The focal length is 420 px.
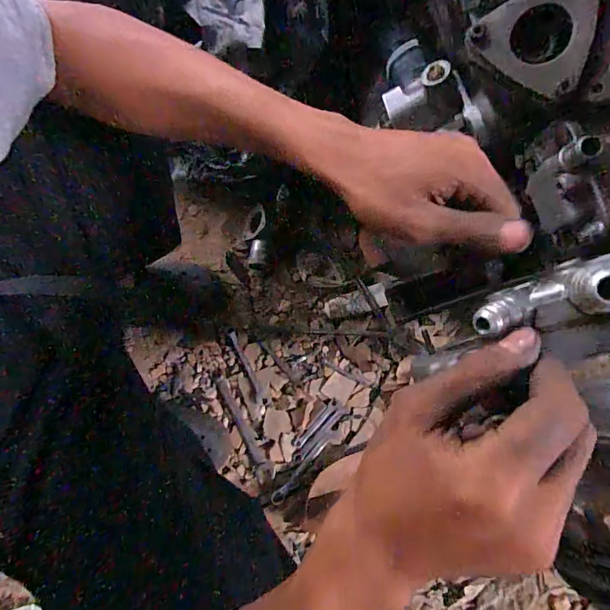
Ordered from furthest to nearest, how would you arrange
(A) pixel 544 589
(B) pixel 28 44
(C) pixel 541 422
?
(A) pixel 544 589
(B) pixel 28 44
(C) pixel 541 422

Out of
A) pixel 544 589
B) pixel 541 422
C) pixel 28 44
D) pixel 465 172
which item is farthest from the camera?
pixel 544 589

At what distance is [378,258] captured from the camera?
733 mm

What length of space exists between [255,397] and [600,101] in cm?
58.4

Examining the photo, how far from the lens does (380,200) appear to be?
25.0 cm

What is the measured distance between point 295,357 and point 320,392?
2.96 inches

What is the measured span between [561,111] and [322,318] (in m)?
0.466

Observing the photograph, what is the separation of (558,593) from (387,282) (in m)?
0.557

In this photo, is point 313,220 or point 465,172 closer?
point 465,172

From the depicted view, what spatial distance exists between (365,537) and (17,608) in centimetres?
66.9

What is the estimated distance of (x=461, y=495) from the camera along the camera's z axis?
0.495 feet

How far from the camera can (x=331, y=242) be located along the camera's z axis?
0.743 m

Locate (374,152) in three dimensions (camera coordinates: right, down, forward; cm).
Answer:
(4.1, -9.1, 25.2)

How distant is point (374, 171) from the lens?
251 mm

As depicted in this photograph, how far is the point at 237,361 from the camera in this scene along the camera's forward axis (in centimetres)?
72.3

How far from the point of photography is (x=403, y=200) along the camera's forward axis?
24.5 centimetres

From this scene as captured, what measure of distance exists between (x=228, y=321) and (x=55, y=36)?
1.627ft

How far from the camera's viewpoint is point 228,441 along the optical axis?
688 millimetres

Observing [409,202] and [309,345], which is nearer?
[409,202]

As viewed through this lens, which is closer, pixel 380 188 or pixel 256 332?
pixel 380 188

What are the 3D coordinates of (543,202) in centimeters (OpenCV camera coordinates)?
(21.6, -9.3, 37.8)

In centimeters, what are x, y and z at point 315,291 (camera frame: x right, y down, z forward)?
(1.8, -2.3, 74.7)

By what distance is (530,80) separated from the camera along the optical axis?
35.3 cm
